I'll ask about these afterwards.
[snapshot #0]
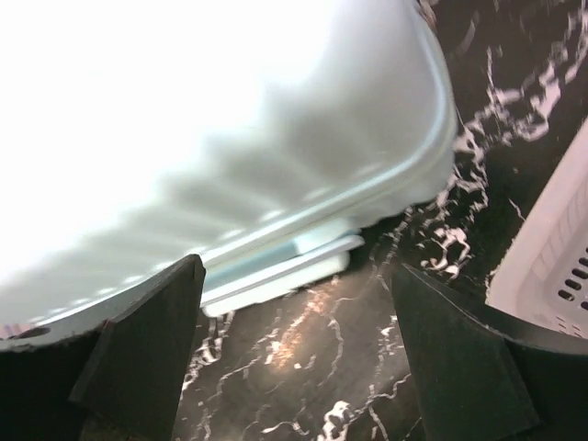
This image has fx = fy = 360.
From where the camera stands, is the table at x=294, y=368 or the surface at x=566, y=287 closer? The surface at x=566, y=287.
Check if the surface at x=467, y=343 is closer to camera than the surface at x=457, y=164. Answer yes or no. Yes.
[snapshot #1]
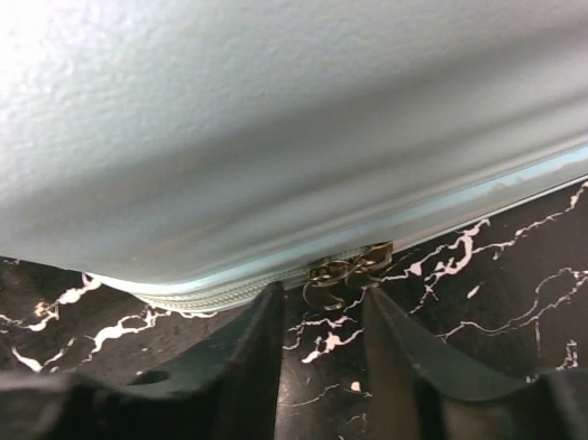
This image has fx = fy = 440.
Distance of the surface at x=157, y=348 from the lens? 0.273 m.
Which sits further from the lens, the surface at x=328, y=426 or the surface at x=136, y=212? The surface at x=328, y=426.
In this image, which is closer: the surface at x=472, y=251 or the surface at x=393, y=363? The surface at x=393, y=363.
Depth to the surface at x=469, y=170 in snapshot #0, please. 0.315 m.
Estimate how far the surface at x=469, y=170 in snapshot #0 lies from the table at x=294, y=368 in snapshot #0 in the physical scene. 0.252 m.
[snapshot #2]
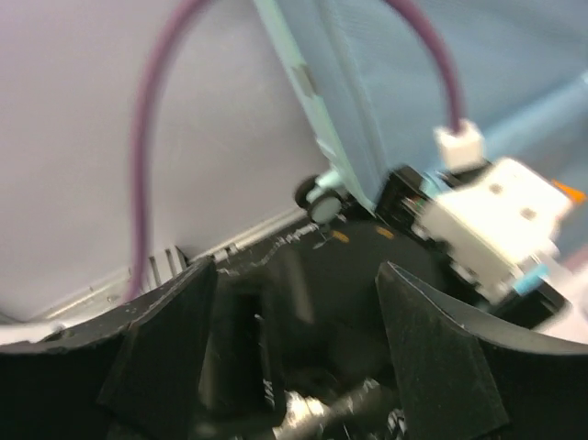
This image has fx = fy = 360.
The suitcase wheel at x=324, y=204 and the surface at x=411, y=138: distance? 0.143 m.
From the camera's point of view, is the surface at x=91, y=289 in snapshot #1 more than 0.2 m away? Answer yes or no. Yes.
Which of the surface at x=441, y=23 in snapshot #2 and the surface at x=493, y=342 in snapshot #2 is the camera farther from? The surface at x=441, y=23 in snapshot #2.
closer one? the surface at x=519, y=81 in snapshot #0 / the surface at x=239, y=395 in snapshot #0 The surface at x=519, y=81 in snapshot #0.
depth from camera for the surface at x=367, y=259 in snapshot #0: 0.345 m.
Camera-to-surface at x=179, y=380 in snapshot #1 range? 0.072 m.
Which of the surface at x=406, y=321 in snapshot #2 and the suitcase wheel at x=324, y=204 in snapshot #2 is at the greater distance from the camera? The suitcase wheel at x=324, y=204 in snapshot #2.
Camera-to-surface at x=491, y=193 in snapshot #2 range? 0.188 m.
